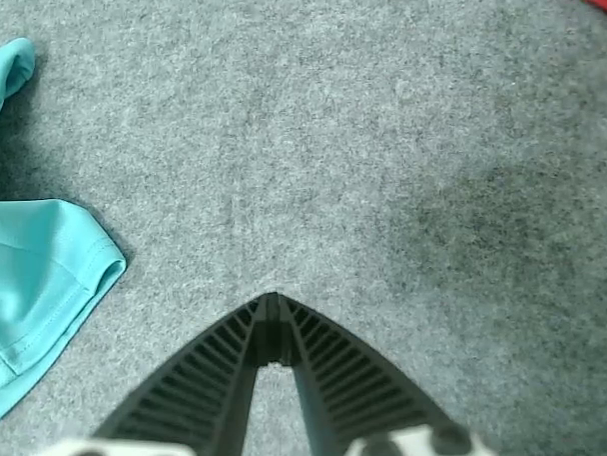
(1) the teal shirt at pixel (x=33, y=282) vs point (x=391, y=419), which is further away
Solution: The teal shirt at pixel (x=33, y=282).
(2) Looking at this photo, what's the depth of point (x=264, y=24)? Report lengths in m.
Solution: 0.258 m.
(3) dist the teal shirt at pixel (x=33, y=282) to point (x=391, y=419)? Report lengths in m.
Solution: 0.242 m.
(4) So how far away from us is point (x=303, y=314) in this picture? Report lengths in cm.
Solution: 12.1 cm.
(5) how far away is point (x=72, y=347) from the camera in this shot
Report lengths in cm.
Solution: 25.5 cm.
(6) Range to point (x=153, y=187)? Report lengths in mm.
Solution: 259 mm.
